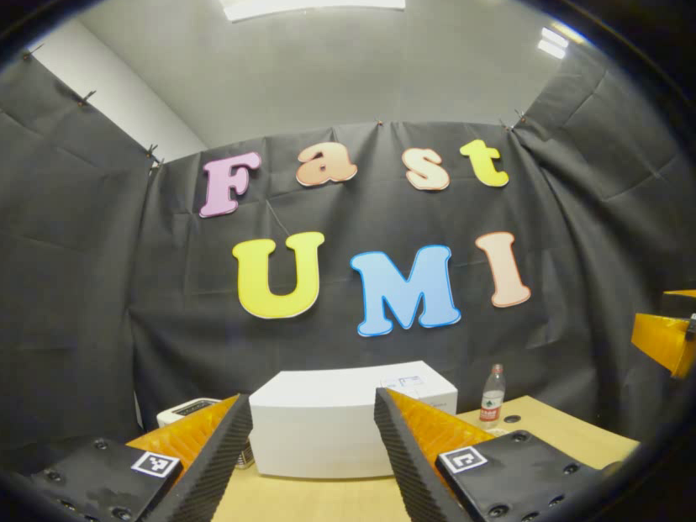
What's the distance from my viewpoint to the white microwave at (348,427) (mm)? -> 426 mm
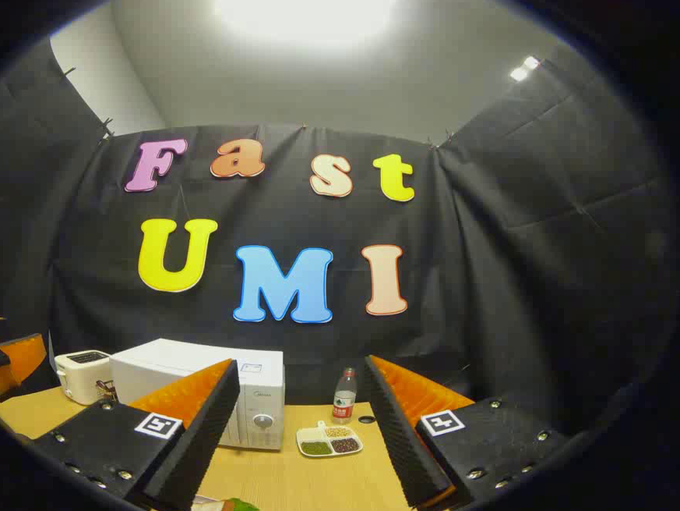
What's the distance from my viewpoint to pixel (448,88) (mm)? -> 1698 mm
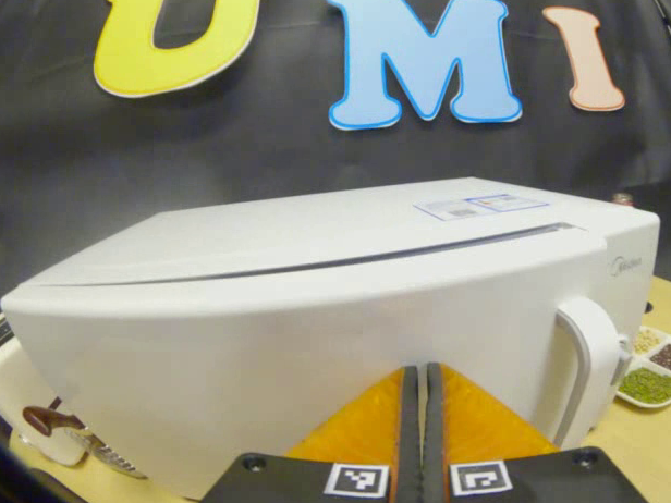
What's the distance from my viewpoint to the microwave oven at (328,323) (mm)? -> 141 mm
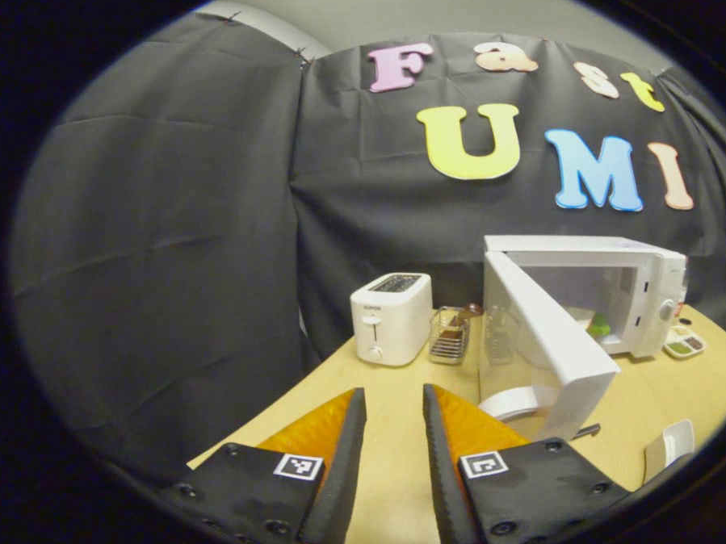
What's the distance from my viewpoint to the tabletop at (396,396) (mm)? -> 420 mm
